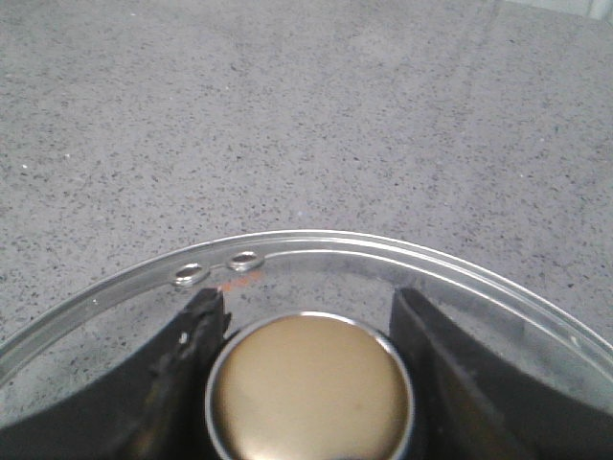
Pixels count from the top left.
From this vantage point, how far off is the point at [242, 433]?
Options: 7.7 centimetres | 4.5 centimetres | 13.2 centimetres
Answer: 7.7 centimetres
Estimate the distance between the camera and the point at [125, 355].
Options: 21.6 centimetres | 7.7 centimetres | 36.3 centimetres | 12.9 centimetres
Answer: 21.6 centimetres
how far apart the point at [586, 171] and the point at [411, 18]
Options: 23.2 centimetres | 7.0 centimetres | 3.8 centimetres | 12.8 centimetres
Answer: 23.2 centimetres
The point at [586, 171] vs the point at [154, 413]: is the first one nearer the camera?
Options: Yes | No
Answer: No
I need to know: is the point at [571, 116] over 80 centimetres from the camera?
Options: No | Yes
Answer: No
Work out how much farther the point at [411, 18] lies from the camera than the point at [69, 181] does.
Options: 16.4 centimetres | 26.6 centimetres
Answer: 16.4 centimetres
